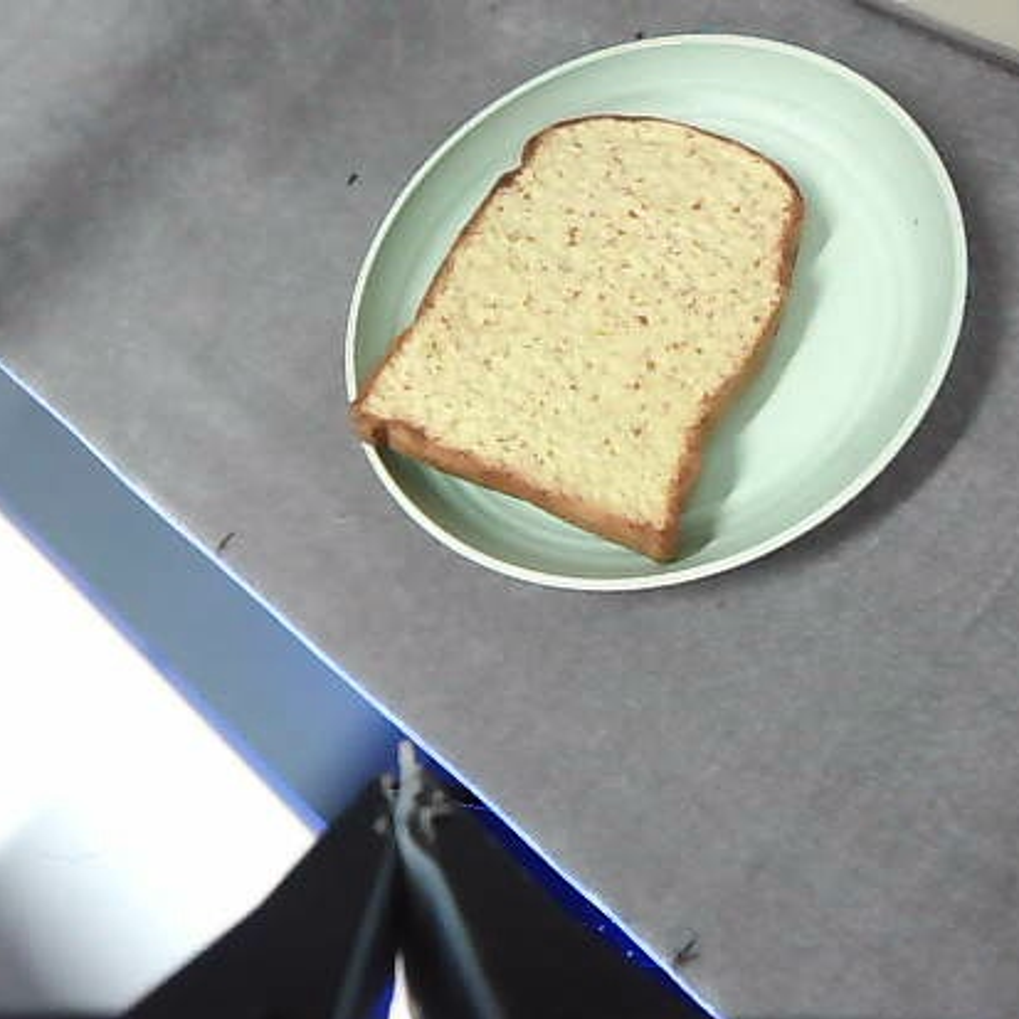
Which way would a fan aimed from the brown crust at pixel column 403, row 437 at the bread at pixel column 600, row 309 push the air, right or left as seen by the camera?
right
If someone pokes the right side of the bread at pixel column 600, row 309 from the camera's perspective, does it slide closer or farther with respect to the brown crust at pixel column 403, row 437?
closer
